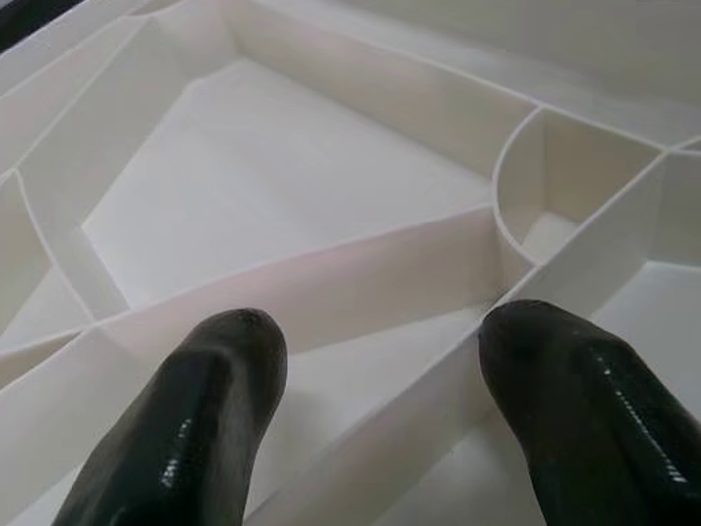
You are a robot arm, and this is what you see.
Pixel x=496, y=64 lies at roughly 188 millimetres from the camera.
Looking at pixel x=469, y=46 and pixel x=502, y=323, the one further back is pixel x=469, y=46.
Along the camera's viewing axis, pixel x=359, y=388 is 123 millimetres out.
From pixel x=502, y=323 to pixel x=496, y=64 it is 123 millimetres.
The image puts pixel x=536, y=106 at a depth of 130 millimetres.
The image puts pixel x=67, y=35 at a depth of 239 millimetres.
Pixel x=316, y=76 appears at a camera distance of 204 millimetres.
